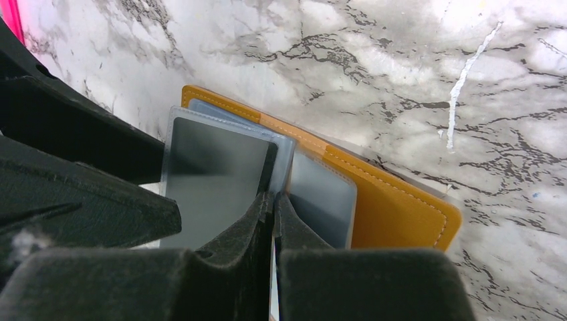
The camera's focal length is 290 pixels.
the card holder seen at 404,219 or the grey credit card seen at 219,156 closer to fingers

grey credit card

